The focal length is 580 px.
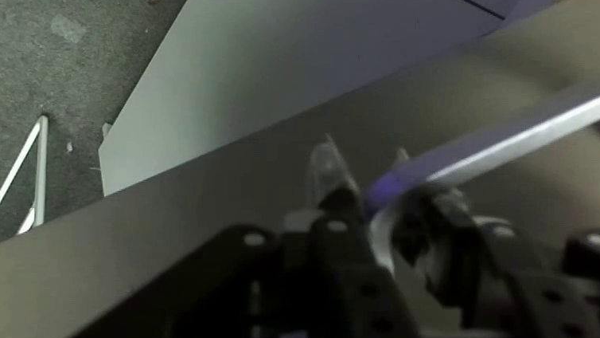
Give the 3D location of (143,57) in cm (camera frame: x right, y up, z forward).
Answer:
(-35.3, 25.0, 128.6)

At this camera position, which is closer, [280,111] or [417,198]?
[417,198]

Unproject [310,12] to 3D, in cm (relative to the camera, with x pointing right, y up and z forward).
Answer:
(1.3, 19.5, 72.3)

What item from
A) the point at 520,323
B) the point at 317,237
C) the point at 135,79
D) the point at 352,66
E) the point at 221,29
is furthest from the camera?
the point at 135,79

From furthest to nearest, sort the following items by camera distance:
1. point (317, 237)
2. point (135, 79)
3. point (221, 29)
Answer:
point (135, 79), point (221, 29), point (317, 237)

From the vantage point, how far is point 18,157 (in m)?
1.290

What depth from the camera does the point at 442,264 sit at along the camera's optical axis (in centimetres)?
13.8

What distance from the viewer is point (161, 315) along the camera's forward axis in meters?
0.096

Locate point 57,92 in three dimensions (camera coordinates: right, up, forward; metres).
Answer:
(-0.541, 0.171, 1.262)

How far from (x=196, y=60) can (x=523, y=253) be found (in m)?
0.946

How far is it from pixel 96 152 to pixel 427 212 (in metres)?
1.316

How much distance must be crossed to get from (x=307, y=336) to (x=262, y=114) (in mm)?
622

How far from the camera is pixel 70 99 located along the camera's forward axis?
127.9cm

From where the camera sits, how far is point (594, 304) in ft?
0.390

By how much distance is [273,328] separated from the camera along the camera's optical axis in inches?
4.90

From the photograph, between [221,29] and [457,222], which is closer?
[457,222]

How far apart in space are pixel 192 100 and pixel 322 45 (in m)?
0.354

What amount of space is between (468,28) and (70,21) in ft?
3.146

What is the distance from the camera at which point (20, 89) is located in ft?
4.045

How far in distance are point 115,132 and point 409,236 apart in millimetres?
1220

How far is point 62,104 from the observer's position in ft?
4.190

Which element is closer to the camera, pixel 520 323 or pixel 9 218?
pixel 520 323

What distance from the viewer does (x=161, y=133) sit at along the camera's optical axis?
3.370 feet
